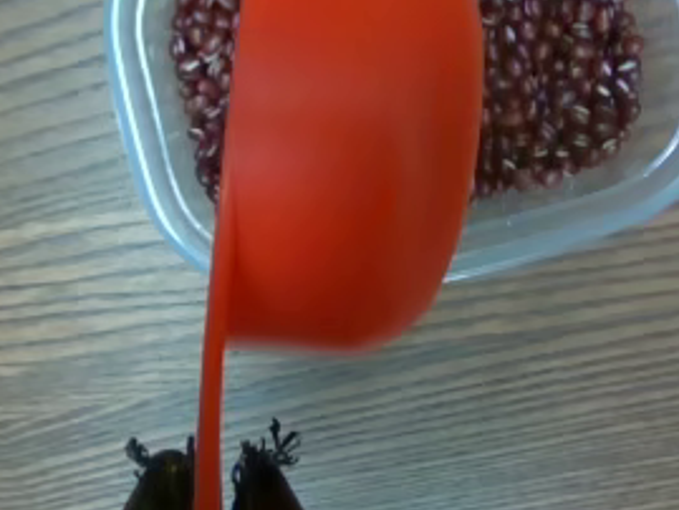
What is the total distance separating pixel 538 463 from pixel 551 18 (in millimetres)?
159

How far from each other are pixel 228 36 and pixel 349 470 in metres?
0.17

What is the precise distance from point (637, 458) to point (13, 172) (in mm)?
248

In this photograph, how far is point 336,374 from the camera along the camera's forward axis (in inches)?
12.02

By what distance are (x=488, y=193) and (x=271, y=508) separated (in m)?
0.19

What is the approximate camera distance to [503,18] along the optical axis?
25.2cm

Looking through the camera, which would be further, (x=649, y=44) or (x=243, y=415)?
(x=243, y=415)

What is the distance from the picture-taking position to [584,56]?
9.74 inches

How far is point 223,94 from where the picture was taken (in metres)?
0.25

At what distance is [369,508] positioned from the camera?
1.036 ft

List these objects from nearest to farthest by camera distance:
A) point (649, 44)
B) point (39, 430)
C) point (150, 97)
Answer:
1. point (150, 97)
2. point (649, 44)
3. point (39, 430)

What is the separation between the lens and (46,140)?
0.936 feet

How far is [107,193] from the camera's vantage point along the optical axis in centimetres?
29.0

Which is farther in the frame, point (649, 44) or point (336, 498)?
point (336, 498)

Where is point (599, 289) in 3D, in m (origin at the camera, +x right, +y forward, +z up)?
(0.090, 0.302, -0.011)

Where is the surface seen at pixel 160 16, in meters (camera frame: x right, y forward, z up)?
(-0.052, 0.228, 0.069)

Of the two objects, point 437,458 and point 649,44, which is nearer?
point 649,44

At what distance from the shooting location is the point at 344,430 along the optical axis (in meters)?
0.31

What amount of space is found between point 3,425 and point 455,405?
17.0 centimetres

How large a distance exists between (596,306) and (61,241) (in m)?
0.19

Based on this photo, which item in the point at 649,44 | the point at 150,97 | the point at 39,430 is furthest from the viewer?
the point at 39,430

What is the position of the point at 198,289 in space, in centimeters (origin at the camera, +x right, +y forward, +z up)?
(-5.2, 29.8, -1.2)

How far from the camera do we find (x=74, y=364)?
0.990ft
